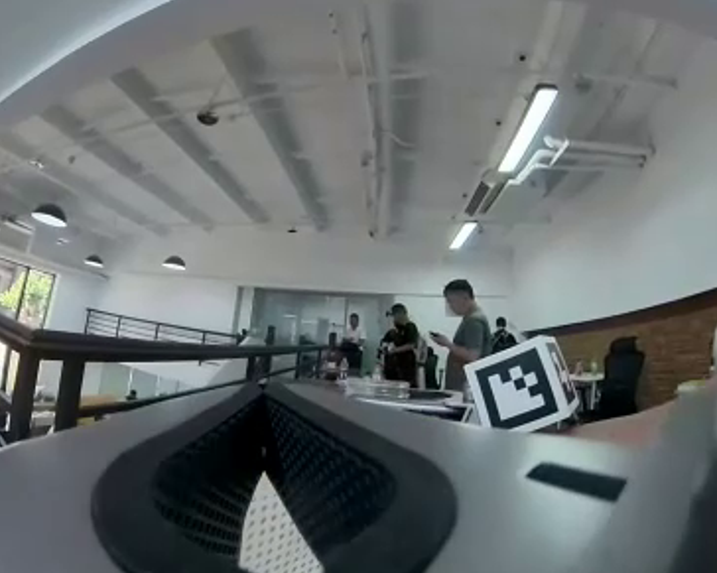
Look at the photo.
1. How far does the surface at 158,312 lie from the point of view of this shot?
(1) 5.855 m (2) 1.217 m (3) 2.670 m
(1) 5.855 m
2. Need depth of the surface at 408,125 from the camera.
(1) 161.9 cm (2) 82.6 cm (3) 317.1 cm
(3) 317.1 cm
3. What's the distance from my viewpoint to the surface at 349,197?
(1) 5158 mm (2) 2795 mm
(1) 5158 mm
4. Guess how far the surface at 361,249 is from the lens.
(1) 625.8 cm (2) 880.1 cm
(1) 625.8 cm
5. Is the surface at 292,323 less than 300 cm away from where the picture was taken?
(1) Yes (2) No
(2) No
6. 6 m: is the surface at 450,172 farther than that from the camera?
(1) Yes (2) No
(2) No
